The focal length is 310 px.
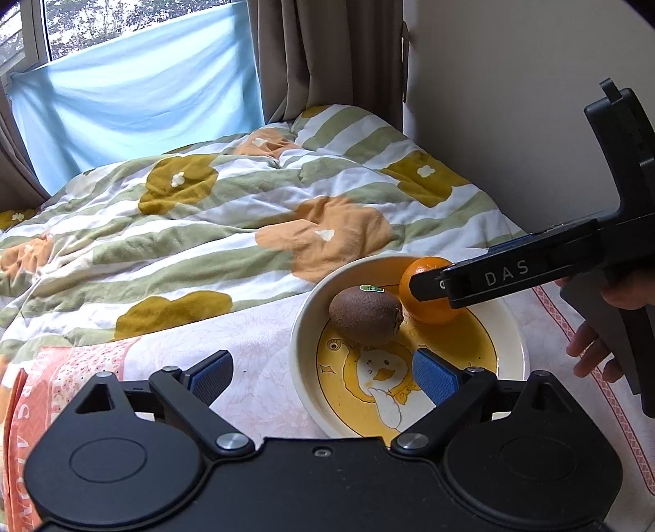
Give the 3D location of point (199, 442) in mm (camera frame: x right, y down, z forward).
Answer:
(-29, 38, 62)

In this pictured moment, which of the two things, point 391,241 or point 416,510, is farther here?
point 391,241

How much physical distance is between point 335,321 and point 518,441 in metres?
0.193

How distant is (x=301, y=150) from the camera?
874 millimetres

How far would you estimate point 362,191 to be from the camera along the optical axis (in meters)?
0.682

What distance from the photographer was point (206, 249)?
1.923 feet

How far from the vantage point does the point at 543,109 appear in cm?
55.5

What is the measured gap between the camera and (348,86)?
0.993m

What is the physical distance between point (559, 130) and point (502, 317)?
69.2 centimetres

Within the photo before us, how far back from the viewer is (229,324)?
0.949 ft

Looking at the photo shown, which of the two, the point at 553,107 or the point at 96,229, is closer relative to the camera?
the point at 553,107

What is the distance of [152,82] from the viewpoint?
35.87 inches

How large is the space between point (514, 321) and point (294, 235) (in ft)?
1.513

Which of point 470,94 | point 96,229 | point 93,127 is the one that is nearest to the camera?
point 96,229

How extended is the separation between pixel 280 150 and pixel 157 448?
98.7cm

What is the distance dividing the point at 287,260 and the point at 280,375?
347 millimetres

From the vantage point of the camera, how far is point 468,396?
79mm

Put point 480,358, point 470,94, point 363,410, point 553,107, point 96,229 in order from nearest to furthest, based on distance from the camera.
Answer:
point 363,410, point 480,358, point 553,107, point 96,229, point 470,94

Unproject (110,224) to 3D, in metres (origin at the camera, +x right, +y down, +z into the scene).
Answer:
(-0.577, -0.162, 0.672)

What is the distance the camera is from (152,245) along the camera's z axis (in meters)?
0.615

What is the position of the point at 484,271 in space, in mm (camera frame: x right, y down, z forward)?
(74, -6, 127)

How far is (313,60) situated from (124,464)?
1.125 m

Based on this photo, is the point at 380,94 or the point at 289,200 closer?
the point at 289,200
